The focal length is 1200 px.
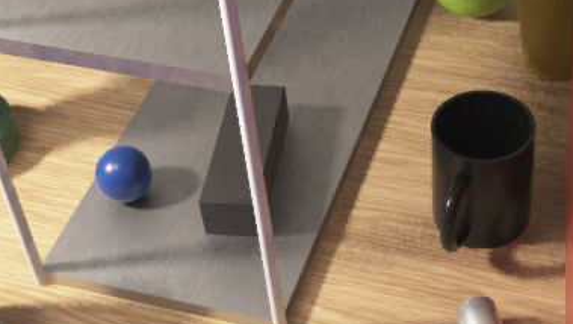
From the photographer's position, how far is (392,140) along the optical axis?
3.024 feet

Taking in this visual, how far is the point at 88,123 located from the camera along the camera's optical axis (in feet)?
3.18

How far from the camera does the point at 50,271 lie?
84.7cm

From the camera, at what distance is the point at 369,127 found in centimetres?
93.4

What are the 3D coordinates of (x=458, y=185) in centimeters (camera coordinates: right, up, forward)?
(11.2, -1.5, 77.9)

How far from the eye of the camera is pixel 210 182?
84.3 cm

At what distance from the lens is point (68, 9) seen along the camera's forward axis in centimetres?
69.9

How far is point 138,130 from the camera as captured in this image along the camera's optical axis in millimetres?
938

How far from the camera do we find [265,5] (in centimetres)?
68.5

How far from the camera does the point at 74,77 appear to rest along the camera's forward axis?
1009 millimetres
